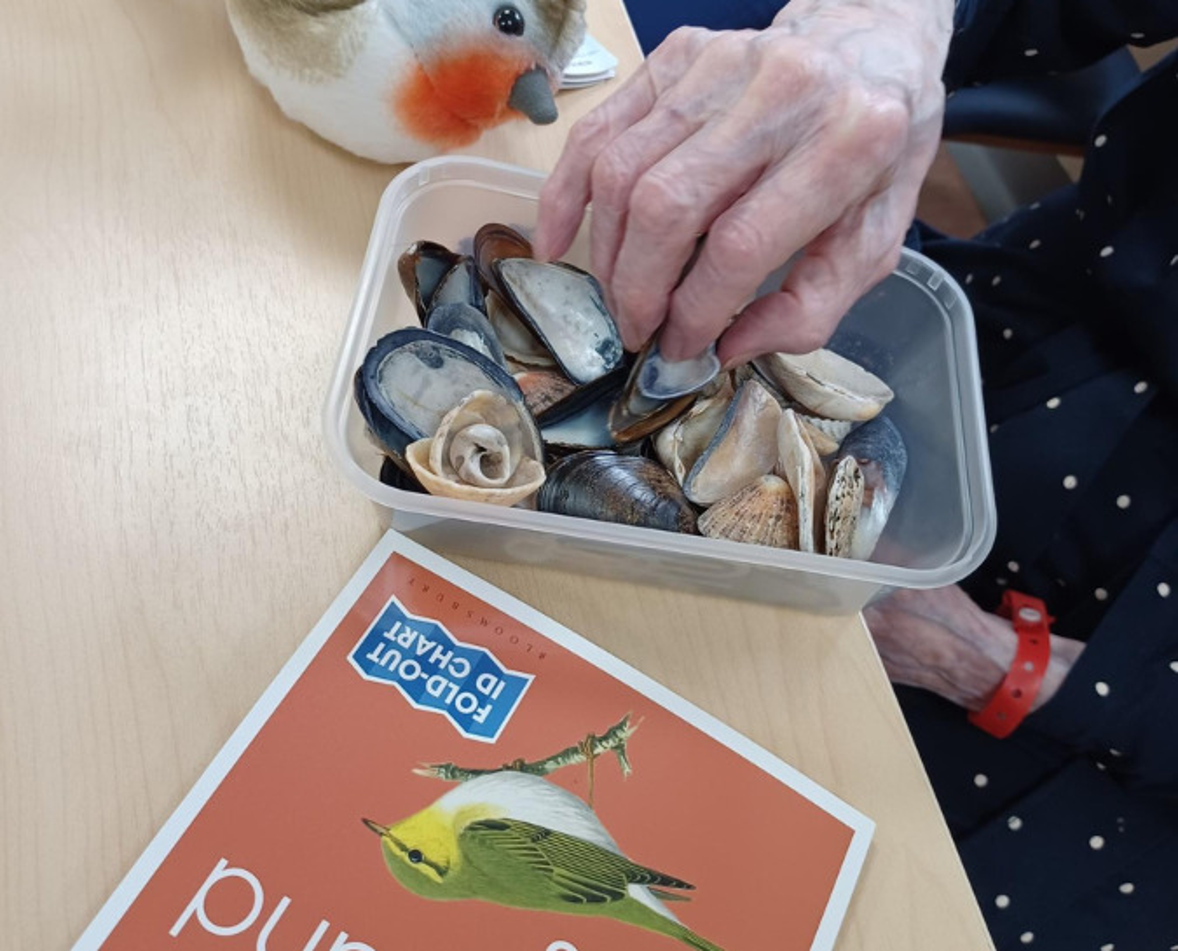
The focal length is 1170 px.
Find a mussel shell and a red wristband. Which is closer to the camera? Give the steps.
Mussel shell: at (421, 384), depth ≈ 30.2 cm
Red wristband: at (1020, 667), depth ≈ 39.1 cm
Depths: 30.2 < 39.1
Closer: mussel shell
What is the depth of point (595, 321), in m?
0.339
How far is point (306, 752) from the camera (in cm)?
27.9
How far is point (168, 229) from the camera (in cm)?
34.3
